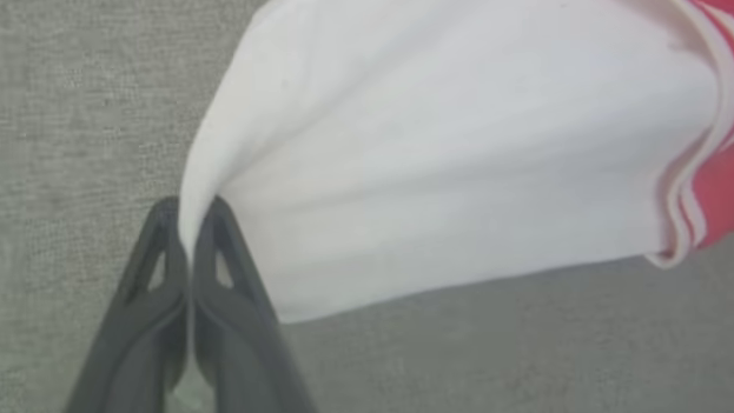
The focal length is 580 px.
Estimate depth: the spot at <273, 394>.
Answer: 6.6 cm
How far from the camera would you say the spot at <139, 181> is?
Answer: 16.1 cm
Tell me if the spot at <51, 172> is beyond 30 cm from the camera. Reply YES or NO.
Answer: NO
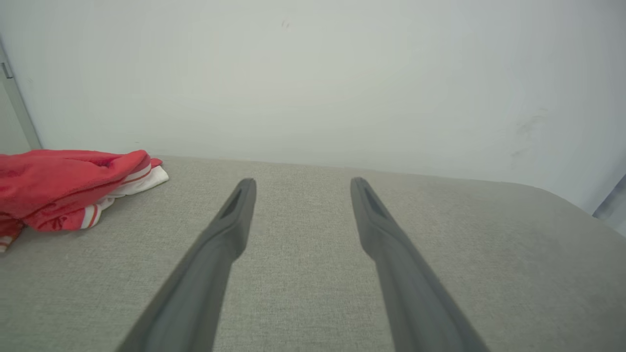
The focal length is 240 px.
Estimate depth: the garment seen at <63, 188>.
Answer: 23.3 cm
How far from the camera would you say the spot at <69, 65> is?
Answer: 53.1 cm
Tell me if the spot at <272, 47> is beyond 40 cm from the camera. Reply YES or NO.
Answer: YES
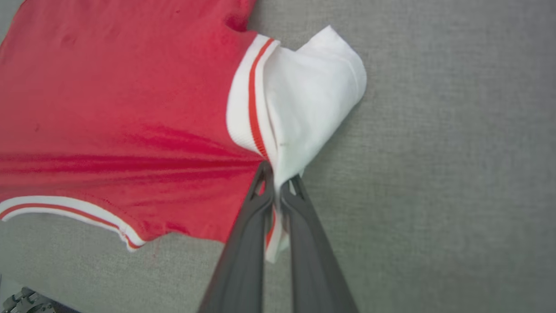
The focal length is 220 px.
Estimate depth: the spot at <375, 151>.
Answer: 14.3 cm
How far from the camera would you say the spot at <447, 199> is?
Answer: 13.3 cm
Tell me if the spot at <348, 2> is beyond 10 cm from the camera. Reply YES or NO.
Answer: YES
